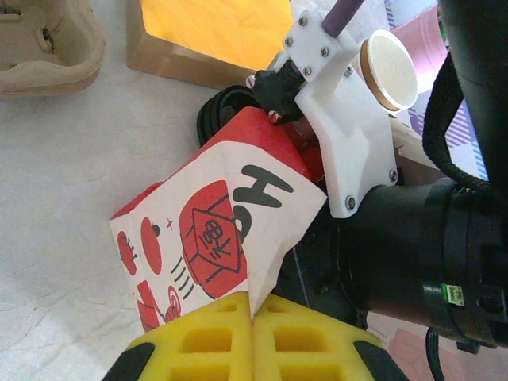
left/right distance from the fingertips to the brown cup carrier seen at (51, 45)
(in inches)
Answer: The off-center distance of the brown cup carrier seen at (51, 45) from the gripper centerline is 6.5 in left.
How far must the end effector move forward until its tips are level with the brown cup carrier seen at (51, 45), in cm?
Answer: The forward distance from the fingertips along the gripper's axis to the brown cup carrier seen at (51, 45) is 21.5 cm.
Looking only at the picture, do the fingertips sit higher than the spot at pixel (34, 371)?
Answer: Yes.
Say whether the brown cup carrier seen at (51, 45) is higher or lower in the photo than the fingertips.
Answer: The brown cup carrier seen at (51, 45) is higher in the photo.
